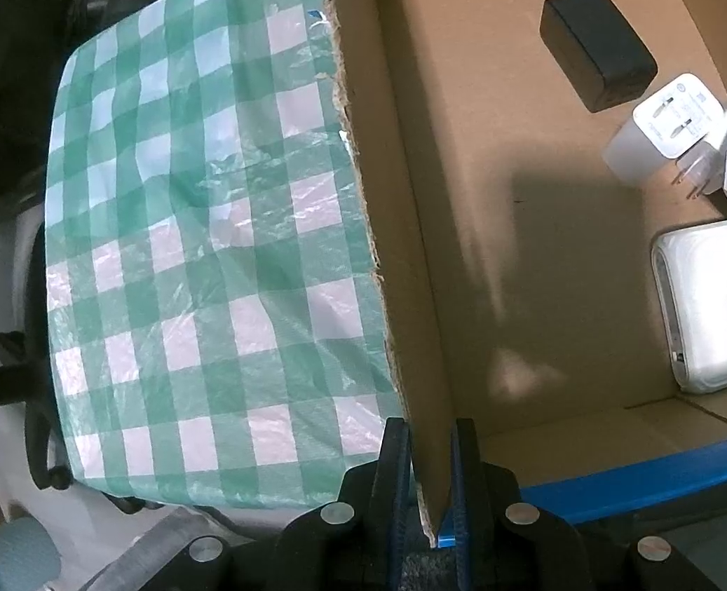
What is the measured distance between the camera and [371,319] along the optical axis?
0.240m

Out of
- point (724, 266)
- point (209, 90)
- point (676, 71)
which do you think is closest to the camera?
point (724, 266)

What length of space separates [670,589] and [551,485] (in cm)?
7.9

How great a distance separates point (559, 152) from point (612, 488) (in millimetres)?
178

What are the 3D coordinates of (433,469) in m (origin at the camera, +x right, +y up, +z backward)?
(0.022, -0.056, -0.129)

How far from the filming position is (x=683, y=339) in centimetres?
17.0

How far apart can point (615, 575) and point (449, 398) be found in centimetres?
14.9

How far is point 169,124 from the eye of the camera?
0.916 feet

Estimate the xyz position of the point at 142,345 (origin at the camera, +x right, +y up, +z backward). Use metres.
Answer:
(-0.160, -0.034, -0.279)

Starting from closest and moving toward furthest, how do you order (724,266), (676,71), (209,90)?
(724,266) < (676,71) < (209,90)

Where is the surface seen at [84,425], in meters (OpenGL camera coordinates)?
(-0.232, -0.100, -0.286)

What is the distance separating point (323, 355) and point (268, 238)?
0.258ft

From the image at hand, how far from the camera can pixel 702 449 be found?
0.107 metres

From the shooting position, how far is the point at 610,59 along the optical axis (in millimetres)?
168

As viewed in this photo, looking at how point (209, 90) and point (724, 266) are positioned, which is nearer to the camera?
point (724, 266)

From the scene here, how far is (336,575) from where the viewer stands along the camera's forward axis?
0.214 feet

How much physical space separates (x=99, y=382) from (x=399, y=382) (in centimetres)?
27.8

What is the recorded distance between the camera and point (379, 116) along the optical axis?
17.2 cm

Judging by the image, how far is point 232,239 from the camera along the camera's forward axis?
26.4 cm

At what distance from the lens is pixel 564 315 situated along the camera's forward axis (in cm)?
20.8

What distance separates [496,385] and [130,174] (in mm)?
295

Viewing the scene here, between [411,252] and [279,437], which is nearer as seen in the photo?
[411,252]

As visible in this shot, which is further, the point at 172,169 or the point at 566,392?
the point at 172,169
